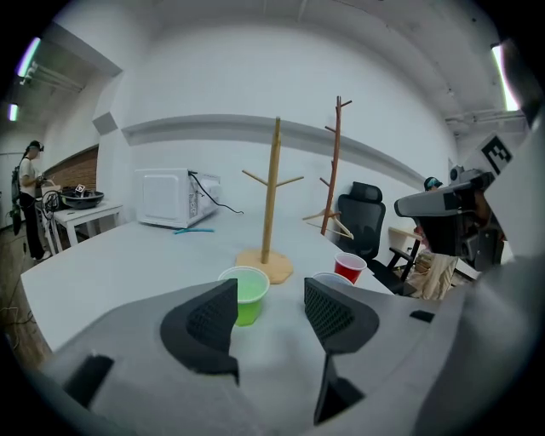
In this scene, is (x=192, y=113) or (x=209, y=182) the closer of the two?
(x=209, y=182)

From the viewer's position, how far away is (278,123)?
209 millimetres

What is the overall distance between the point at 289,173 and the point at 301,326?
3.477ft

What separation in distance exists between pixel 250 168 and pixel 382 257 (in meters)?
2.026

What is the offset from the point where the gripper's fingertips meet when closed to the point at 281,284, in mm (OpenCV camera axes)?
(16, 103, 164)

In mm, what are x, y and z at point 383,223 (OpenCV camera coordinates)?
(1382, 84, 1278)

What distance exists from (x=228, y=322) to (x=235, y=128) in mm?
1225

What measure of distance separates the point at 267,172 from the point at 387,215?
1523mm

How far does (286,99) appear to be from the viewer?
0.795m

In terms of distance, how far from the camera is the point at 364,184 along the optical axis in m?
1.090

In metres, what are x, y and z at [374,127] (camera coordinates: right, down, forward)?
(0.991, -0.859, 0.882)

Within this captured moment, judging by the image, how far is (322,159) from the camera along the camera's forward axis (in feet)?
3.489

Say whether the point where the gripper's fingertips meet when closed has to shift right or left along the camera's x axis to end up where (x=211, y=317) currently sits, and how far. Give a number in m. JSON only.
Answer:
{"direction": "left", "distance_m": 0.040}

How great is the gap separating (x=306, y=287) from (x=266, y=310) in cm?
16.1

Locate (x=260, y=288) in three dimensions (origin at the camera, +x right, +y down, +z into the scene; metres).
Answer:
(-0.017, 0.111, 0.183)

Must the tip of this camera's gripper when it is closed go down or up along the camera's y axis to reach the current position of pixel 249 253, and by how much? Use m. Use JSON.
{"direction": "down", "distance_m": 0.058}

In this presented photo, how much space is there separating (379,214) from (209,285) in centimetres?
149.8

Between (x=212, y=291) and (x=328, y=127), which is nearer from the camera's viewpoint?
(x=212, y=291)

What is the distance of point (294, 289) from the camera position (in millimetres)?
263

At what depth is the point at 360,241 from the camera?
41.89 inches

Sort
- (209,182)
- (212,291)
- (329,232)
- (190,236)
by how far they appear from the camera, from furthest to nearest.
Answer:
(329,232)
(209,182)
(190,236)
(212,291)

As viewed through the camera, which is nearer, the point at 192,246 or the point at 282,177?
the point at 192,246

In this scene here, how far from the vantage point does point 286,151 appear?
1023 millimetres

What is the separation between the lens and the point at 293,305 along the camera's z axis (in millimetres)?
218

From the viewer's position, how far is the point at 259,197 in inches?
42.54

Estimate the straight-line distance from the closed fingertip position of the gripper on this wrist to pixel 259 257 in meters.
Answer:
0.261

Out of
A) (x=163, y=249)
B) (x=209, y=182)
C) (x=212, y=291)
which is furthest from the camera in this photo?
(x=209, y=182)
